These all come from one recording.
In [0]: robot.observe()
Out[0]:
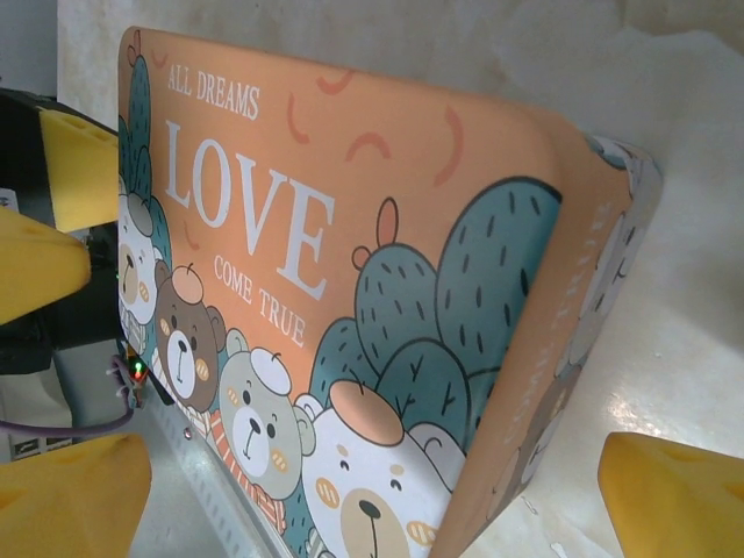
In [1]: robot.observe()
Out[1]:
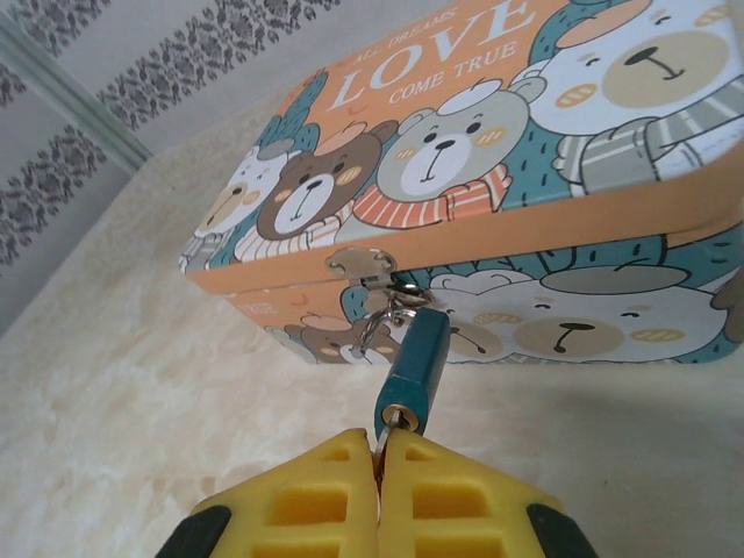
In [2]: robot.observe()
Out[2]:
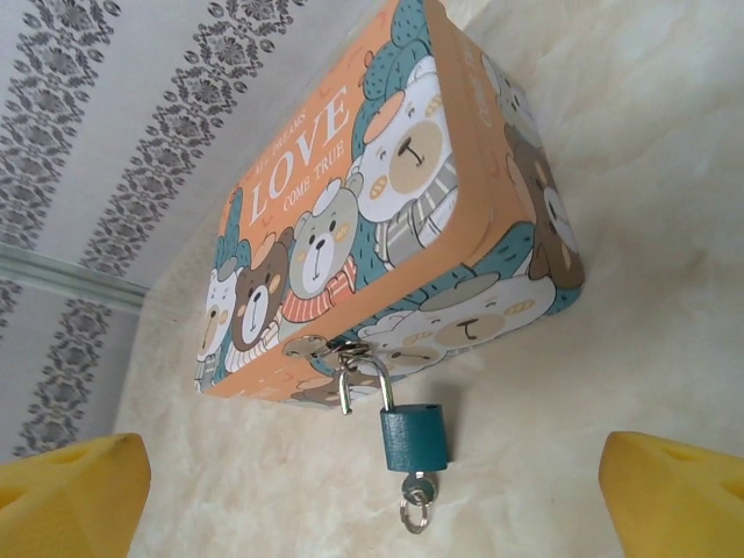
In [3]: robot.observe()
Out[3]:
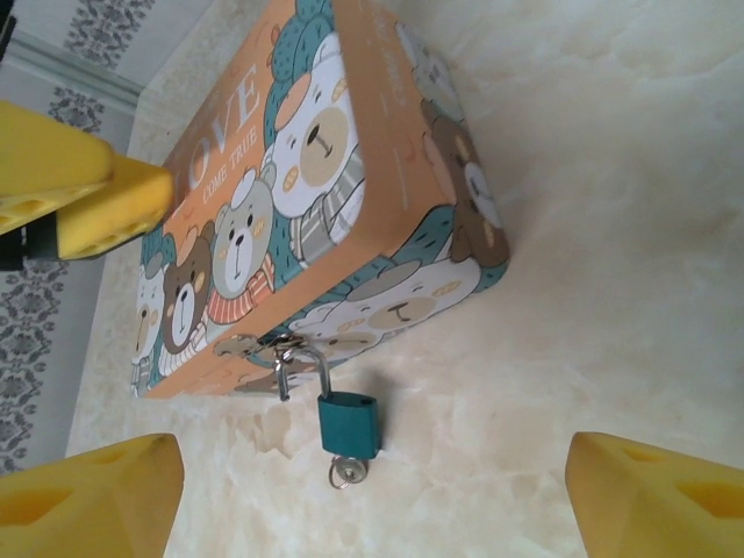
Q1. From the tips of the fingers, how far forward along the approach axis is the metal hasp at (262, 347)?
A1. 7.5 cm

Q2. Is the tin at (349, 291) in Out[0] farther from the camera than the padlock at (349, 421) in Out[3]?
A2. No

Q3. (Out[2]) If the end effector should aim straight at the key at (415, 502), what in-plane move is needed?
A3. Right: 1.7 cm, down: 8.9 cm

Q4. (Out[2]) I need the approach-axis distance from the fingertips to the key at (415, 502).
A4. 6.0 cm

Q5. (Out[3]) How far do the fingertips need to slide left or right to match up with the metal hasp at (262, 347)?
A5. Left: 4.1 cm

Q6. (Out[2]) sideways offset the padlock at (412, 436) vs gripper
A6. Right: 1.5 cm

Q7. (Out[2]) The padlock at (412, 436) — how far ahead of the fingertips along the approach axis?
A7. 6.5 cm

